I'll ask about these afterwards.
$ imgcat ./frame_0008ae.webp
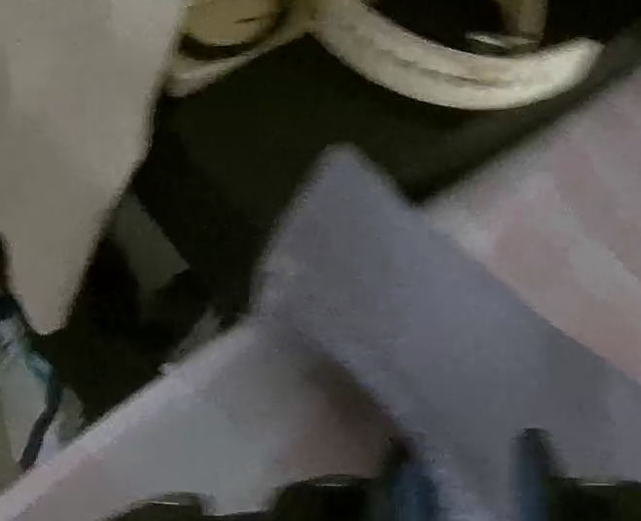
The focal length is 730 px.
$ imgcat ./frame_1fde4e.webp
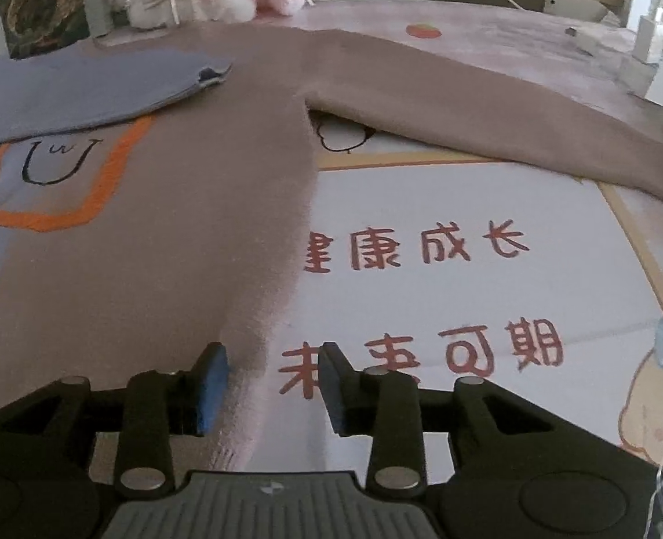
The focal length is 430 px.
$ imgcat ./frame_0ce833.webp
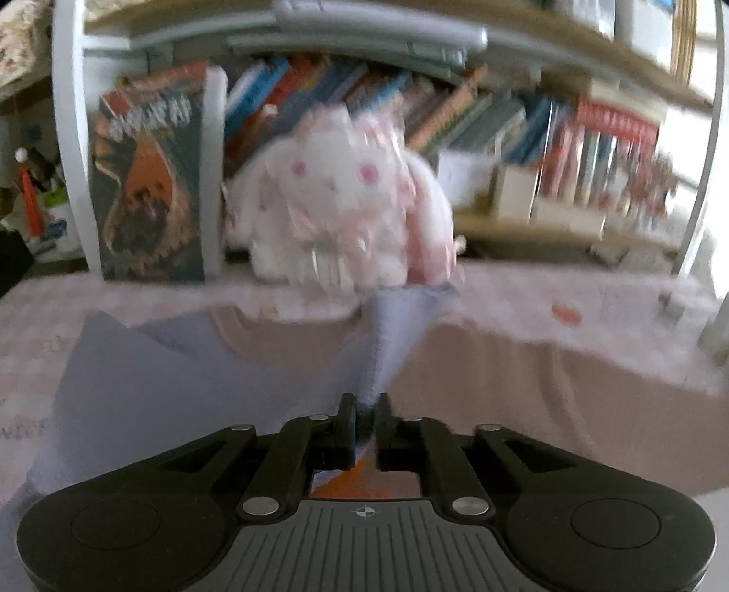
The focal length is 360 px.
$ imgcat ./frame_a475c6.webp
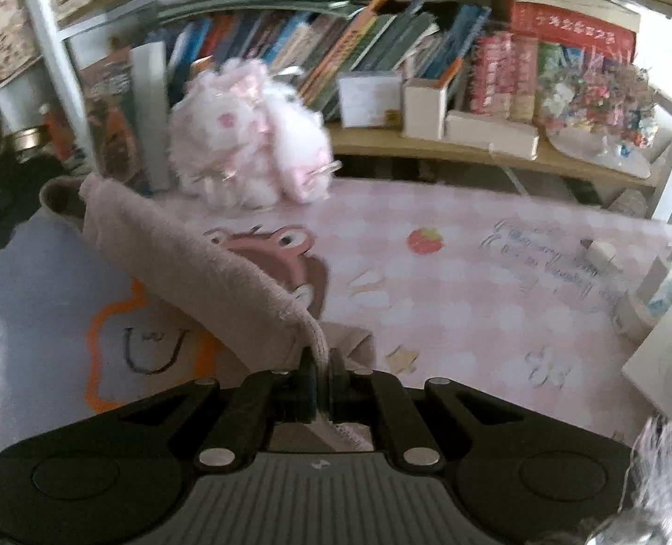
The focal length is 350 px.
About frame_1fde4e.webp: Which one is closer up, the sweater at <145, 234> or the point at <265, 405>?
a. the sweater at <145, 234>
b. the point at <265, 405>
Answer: b
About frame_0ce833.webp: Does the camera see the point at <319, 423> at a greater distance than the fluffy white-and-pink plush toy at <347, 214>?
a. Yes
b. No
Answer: b
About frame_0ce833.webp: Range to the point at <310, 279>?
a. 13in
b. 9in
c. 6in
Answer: a
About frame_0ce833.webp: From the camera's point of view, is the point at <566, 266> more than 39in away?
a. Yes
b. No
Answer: b
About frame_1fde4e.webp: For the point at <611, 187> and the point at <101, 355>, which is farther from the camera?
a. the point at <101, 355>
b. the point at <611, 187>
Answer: b
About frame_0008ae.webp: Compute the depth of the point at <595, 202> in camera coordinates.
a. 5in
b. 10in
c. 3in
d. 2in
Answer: b
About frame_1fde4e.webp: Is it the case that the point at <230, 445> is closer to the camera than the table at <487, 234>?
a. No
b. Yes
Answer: b
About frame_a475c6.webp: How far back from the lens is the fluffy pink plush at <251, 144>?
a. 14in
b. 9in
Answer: a
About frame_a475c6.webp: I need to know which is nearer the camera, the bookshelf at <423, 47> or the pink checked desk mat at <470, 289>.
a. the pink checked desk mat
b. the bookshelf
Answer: a
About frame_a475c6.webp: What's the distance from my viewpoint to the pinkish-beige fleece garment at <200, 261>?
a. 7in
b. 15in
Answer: a
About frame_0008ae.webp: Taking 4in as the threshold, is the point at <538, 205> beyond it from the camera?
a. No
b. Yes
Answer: b
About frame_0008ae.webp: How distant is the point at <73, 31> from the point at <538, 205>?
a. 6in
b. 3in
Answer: a
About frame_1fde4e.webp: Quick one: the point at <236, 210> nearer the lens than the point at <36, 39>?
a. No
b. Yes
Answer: b
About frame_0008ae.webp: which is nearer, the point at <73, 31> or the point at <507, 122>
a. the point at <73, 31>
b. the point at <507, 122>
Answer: a
